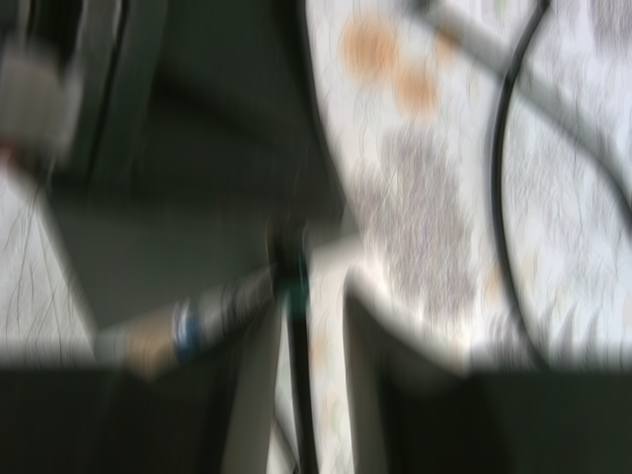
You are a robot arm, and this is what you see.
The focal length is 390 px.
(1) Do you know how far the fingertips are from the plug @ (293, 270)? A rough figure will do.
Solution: 3 cm in a straight line.
